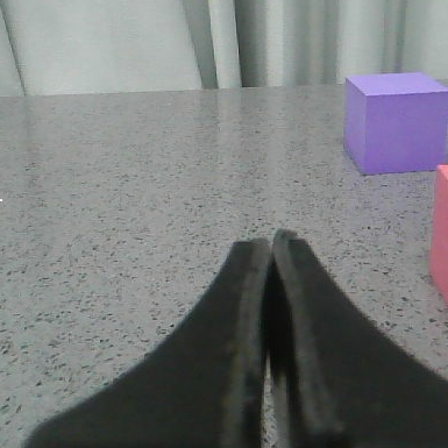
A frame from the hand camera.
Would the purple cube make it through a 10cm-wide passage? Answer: Yes.
